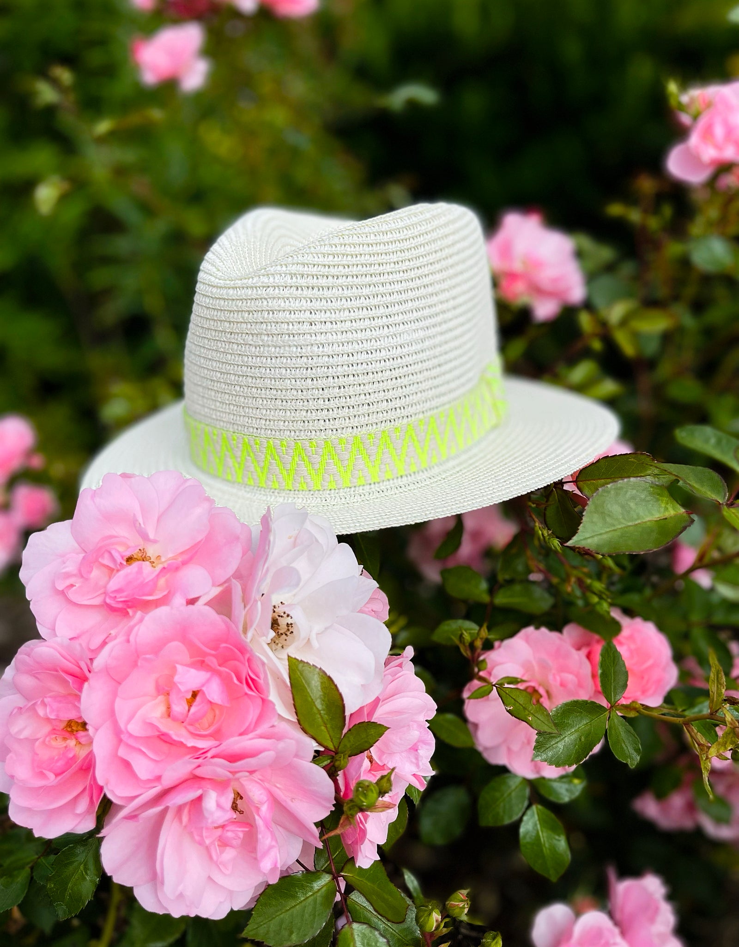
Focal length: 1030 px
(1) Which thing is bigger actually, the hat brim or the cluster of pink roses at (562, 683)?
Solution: The larger object between the hat brim and the cluster of pink roses at (562, 683) turns out to be the hat brim.
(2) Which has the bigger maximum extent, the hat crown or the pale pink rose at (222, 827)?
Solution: When sizing up the hat crown and the pale pink rose at (222, 827), the larger one is the hat crown.
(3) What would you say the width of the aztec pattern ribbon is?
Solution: The real width of the aztec pattern ribbon is roughly 2.8 cm.
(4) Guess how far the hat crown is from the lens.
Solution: The image puts the hat crown at a depth of 56.0 cm.
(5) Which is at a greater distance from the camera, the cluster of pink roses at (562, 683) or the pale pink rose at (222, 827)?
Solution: Of the cluster of pink roses at (562, 683) and the pale pink rose at (222, 827), the one with the larger depth is the cluster of pink roses.
